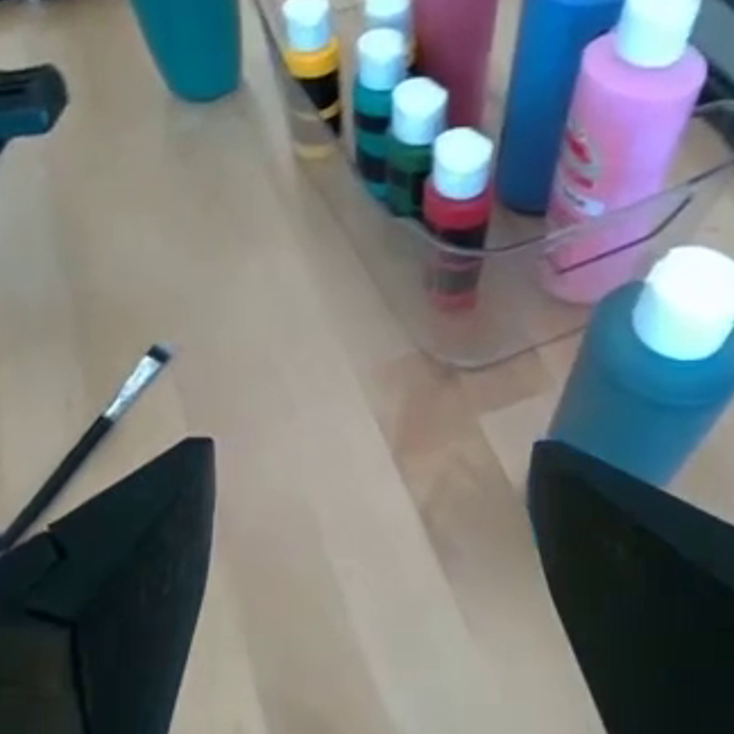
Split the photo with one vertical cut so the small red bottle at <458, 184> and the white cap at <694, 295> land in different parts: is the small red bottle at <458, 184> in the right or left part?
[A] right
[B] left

B

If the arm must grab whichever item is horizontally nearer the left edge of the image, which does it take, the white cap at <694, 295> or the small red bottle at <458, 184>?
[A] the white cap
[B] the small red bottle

B

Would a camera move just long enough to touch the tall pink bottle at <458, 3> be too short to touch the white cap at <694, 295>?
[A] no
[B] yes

A

